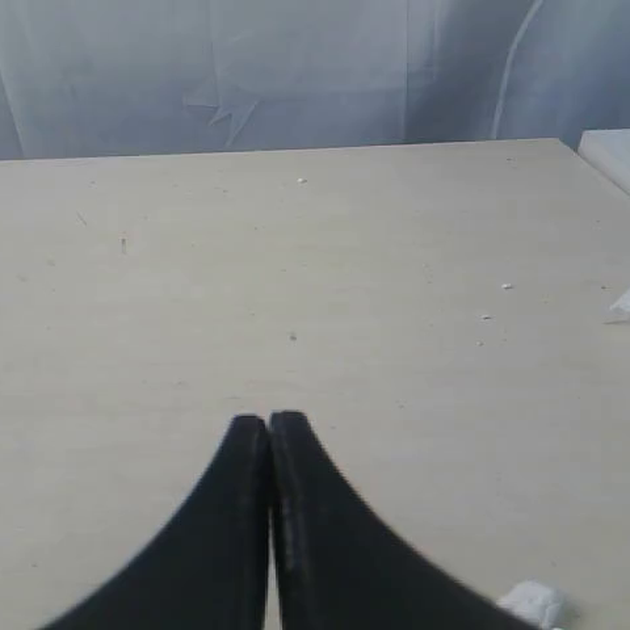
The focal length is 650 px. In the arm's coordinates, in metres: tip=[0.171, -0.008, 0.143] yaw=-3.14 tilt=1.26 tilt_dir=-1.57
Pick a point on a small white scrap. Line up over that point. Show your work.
Small white scrap: pixel (534, 605)
Where the gripper would land: below the image
Error right in the image: about 0.113 m
Error up in the image: about 0.054 m
Image right, in the arm's axes = (cos(yaw), sin(yaw)) = (cos(-3.14), sin(-3.14)) = (-1.000, -0.002)
Image up, in the arm's axes = (-sin(yaw), cos(yaw)) = (0.002, -1.000)
Move = error right * image right + error up * image up = 0.113 * (-1.000, -0.002) + 0.054 * (0.002, -1.000) = (-0.113, -0.054) m
New position = tip + move = (0.171, -0.008) + (-0.113, -0.054) = (0.058, -0.062) m
Length of the move = sqrt((-0.113)^2 + (-0.054)^2) = 0.125 m
Lined up before the move (within 0.02 m)? 0.125 >= 0.02, so no
